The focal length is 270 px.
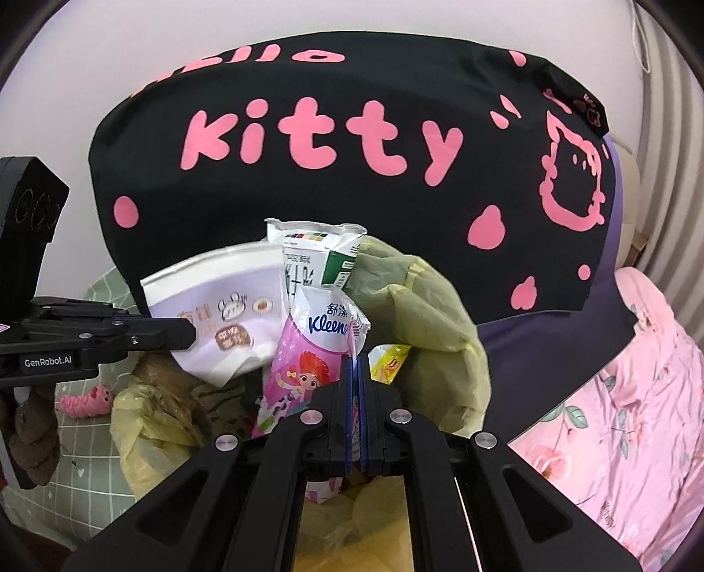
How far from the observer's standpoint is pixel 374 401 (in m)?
0.090

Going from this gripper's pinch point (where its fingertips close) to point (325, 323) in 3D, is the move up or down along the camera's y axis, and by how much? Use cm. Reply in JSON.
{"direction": "up", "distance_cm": 2.1}

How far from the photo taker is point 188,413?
0.147 m

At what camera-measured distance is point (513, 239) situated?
0.350 metres

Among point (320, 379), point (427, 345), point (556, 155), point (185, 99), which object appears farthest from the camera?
point (556, 155)

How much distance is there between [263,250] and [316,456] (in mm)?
125

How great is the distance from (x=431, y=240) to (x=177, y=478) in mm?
303

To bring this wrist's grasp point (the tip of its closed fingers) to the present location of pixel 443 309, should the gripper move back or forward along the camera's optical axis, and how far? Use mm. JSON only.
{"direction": "forward", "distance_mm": 24}

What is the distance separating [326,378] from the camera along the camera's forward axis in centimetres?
13.8

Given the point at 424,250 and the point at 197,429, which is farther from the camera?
the point at 424,250

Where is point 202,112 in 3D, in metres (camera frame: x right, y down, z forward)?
(-0.146, -0.179, 0.191)

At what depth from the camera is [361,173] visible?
9.14 inches

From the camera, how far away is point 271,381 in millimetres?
141

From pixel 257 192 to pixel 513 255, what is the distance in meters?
0.369

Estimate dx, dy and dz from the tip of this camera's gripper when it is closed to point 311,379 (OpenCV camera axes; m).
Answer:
(-0.023, 0.008, 0.010)

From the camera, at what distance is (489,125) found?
237 mm

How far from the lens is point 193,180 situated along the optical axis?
0.202 metres

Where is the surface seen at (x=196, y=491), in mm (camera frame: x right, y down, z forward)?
(-41, 52, 49)

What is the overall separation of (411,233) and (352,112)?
139 millimetres

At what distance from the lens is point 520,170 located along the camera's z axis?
286mm

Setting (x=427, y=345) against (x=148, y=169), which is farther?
(x=148, y=169)

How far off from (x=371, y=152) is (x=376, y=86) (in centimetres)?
7.4

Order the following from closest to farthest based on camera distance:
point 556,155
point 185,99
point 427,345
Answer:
1. point 427,345
2. point 185,99
3. point 556,155

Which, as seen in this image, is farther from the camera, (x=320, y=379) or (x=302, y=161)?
(x=302, y=161)

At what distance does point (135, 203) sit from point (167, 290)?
153 millimetres

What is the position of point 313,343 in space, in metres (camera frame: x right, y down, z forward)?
(-0.021, 0.026, 0.144)

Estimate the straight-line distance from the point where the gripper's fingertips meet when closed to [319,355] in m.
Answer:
0.023
